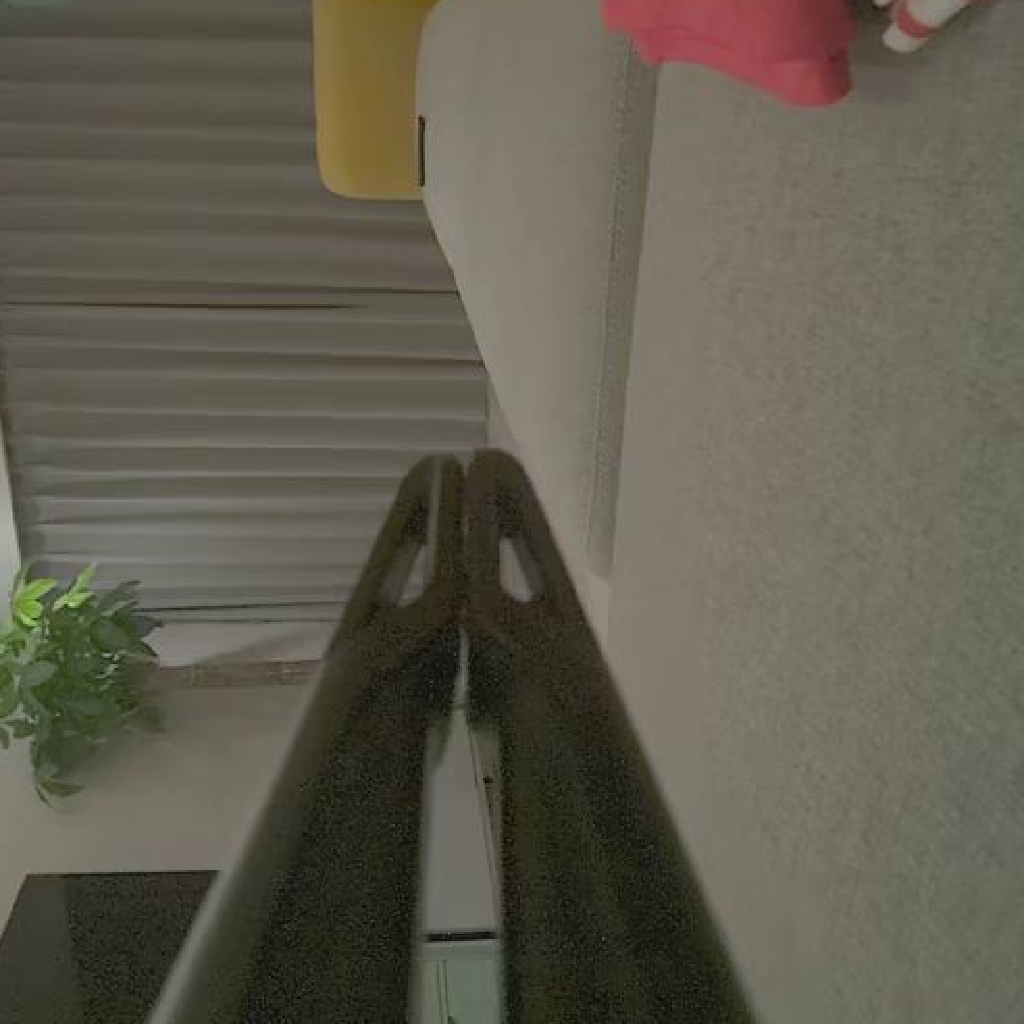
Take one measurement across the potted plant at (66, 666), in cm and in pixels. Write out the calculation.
Physical size ≈ 77.3 cm
Edge pixels: (65, 582), (70, 796)
Apparent size = sqrt((70 - 65)^2 + (796 - 582)^2) = 214 px
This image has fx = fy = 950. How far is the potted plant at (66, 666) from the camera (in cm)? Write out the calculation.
Depth = focal length * physical size / apparent size = 950 * 77.3 / 214 = 343.2 cm
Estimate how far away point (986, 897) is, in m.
0.17
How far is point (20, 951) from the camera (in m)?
2.69
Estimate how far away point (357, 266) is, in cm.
394.8
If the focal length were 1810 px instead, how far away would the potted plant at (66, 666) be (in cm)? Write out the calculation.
Depth = focal length * physical size / apparent size = 1810 * 77.3 / 214 = 653.8 cm
